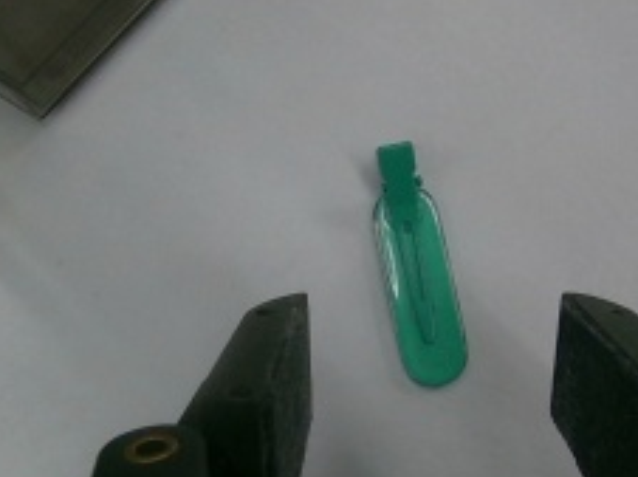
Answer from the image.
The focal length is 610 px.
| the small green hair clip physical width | 1.5 cm. |
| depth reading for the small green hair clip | 13.7 cm. |
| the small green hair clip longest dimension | 5.3 cm. |
